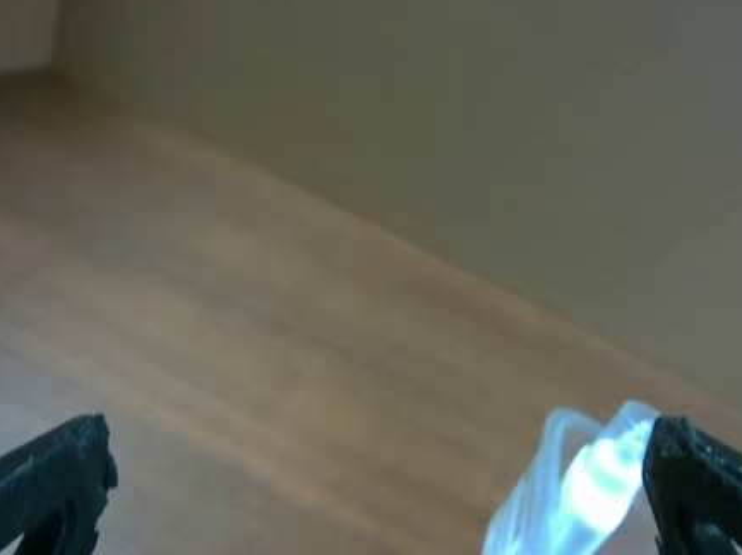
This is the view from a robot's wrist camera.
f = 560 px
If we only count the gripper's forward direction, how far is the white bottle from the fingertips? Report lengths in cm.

Around 12.6 cm

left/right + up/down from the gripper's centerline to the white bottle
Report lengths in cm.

10.0 cm right and 17.8 cm down

